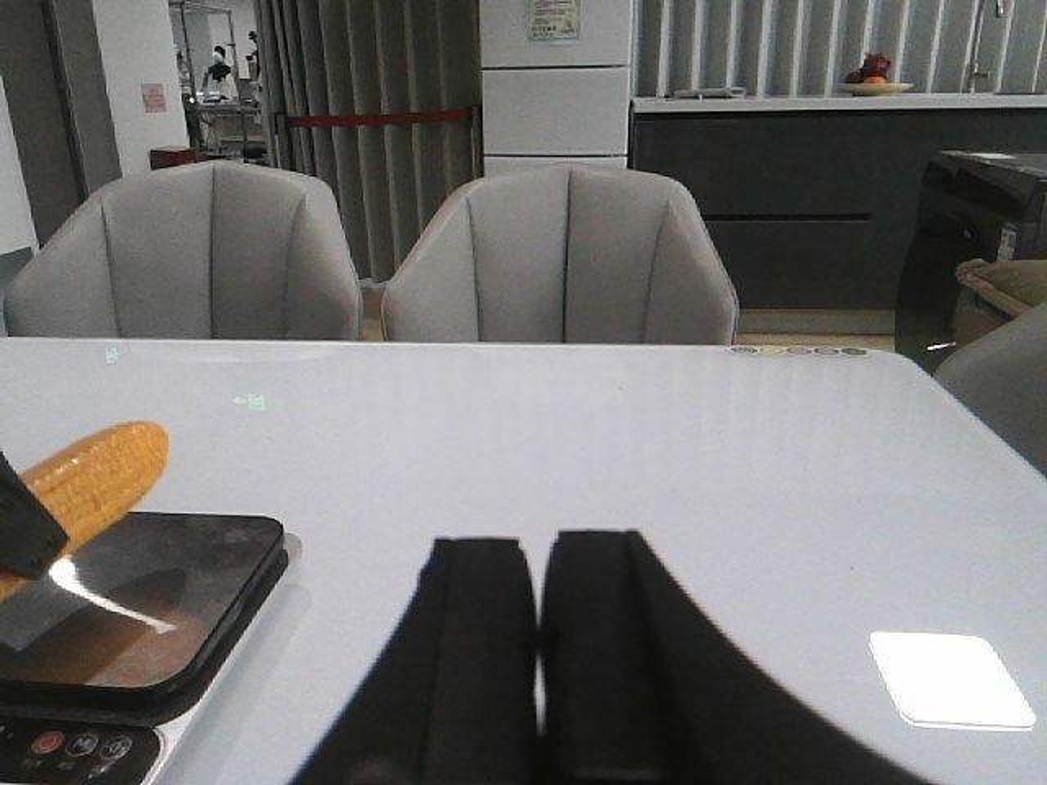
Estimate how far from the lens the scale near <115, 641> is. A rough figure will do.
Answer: ~14 in.
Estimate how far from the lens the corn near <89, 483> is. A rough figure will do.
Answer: ~15 in.
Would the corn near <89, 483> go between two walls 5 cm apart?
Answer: Yes.
